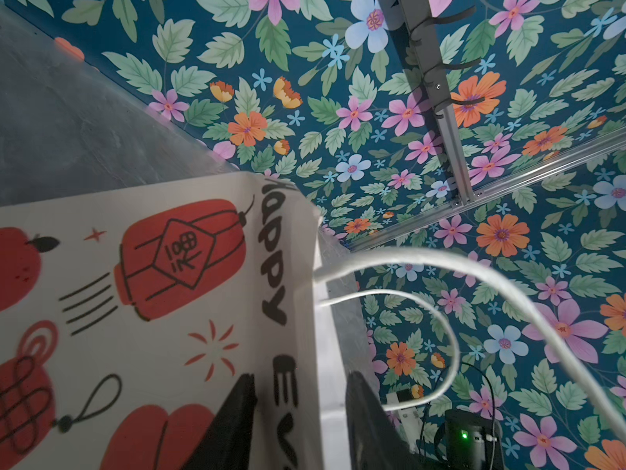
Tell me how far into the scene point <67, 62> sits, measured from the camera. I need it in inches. Around 13.1 in.
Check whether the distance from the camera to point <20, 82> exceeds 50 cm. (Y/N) N
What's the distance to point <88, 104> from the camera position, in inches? Close to 13.2 in.
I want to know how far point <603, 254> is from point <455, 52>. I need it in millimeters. I get 593 mm.
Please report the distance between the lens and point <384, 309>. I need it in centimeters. Point <384, 309> sits about 87.2 cm away.
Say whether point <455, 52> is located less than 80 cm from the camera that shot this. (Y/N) Y
